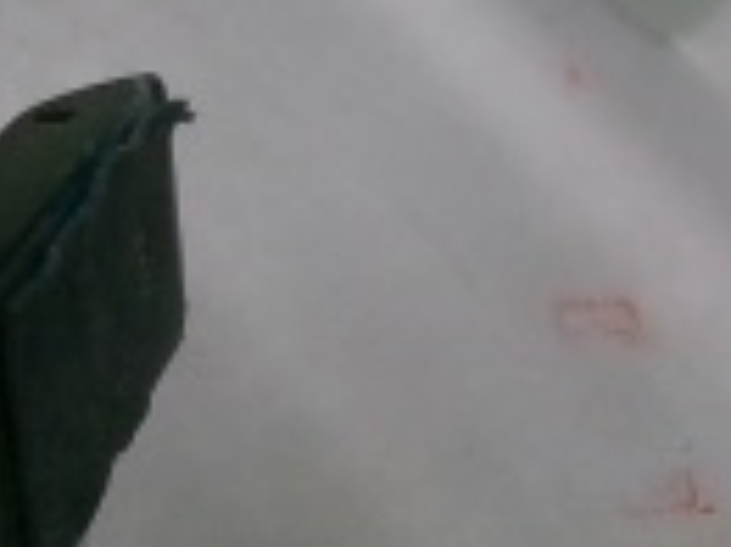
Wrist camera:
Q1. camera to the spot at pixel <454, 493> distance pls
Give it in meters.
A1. 0.159

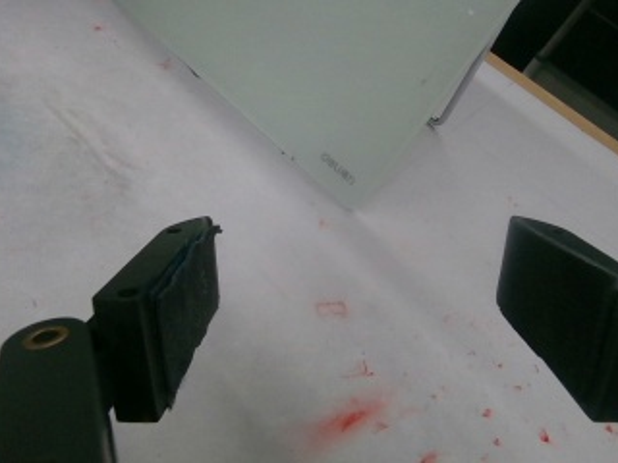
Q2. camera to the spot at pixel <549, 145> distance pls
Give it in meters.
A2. 0.343

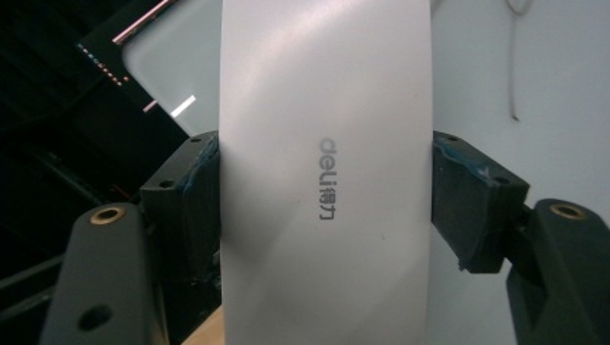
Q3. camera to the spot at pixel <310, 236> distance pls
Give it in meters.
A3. 0.099

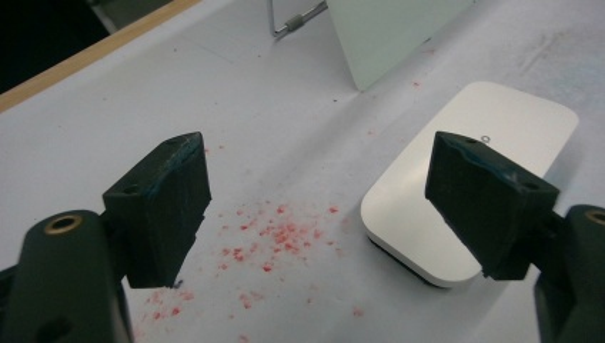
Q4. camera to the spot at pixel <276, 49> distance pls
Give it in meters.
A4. 0.301

